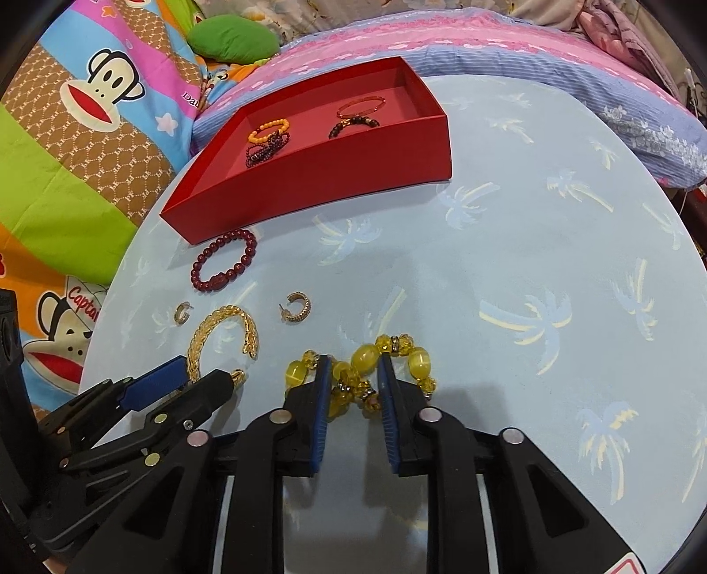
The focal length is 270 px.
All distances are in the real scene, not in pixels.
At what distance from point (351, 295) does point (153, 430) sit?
0.397ft

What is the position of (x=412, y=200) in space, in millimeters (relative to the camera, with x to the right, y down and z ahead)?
(38, -64, 171)

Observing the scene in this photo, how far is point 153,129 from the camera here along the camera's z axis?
13.01 inches

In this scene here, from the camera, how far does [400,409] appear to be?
8.1 cm

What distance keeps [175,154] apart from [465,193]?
52.5 centimetres

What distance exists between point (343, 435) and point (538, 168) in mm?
220

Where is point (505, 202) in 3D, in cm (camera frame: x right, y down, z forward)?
(9.7, -6.1, 14.9)

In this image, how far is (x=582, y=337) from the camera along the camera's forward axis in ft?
0.326

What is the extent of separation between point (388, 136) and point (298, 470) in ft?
0.549

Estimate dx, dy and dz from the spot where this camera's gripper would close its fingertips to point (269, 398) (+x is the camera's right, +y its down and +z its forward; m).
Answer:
(-0.047, 0.018, 0.007)

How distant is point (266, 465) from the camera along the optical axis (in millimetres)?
56

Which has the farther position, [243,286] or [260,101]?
[260,101]

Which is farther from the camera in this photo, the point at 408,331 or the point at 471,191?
the point at 471,191

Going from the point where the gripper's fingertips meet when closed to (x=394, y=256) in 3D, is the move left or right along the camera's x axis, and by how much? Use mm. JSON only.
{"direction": "right", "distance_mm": 21}

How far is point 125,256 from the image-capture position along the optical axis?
0.990 feet

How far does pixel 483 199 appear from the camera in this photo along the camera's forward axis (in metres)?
0.156

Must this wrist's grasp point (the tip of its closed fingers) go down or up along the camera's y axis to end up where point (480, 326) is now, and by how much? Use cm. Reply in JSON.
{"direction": "up", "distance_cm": 2.3}

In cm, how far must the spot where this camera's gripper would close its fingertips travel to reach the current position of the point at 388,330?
2.6

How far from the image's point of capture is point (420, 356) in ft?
0.391

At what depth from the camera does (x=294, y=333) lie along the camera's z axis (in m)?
0.151

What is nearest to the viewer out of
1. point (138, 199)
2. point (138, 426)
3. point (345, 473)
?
point (345, 473)

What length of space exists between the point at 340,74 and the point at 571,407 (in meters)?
0.407

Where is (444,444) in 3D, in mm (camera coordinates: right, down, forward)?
(24, 39, 63)

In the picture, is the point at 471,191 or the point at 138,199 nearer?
the point at 471,191

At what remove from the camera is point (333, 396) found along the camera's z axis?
0.120m

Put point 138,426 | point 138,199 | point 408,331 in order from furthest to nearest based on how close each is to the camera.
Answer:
point 138,199, point 138,426, point 408,331
